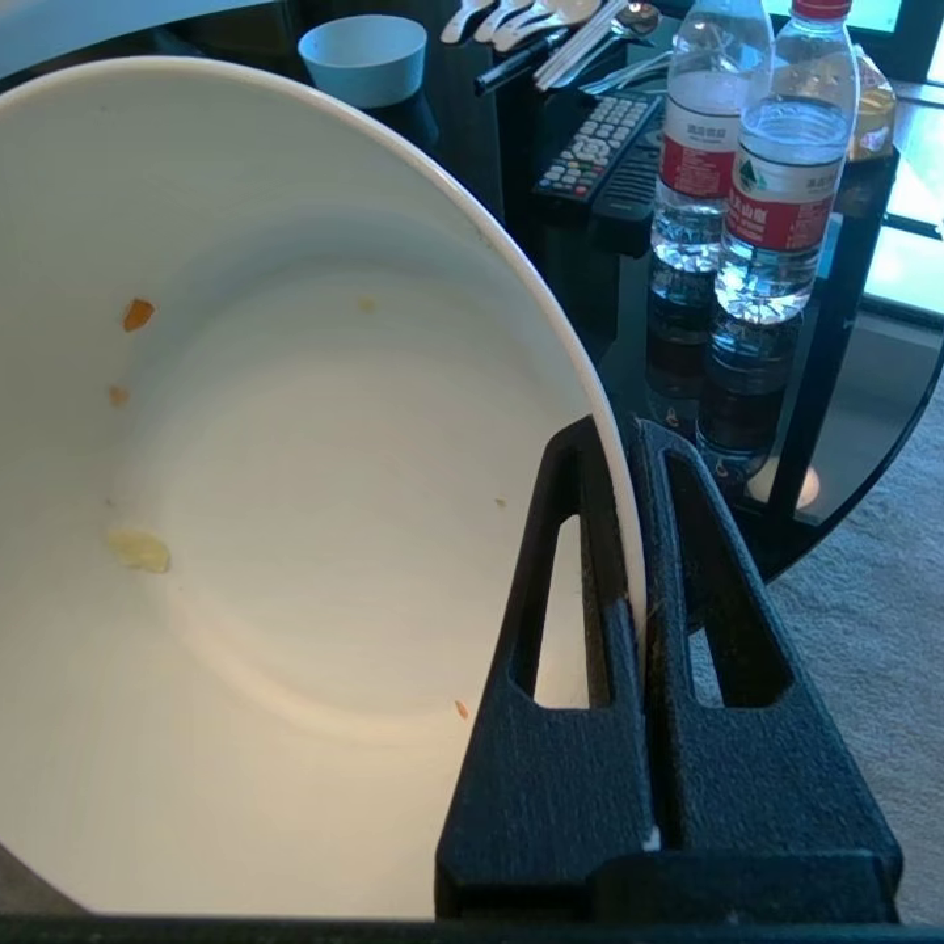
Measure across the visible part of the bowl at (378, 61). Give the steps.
Actual span ~ 10.8 cm
Edge pixels: (304, 61), (424, 61)
Apparent span = 424 - 304 = 120 px
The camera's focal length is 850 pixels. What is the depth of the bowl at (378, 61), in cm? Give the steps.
Distance from the camera = focal length * actual span / apparent span = 850 * 10.8 / 120 = 76.5 cm
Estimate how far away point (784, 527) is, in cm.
45.6
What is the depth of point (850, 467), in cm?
48.5
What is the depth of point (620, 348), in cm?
57.1
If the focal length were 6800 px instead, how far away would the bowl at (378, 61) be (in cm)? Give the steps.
Distance from the camera = focal length * actual span / apparent span = 6800 * 10.8 / 120 = 612.0 cm
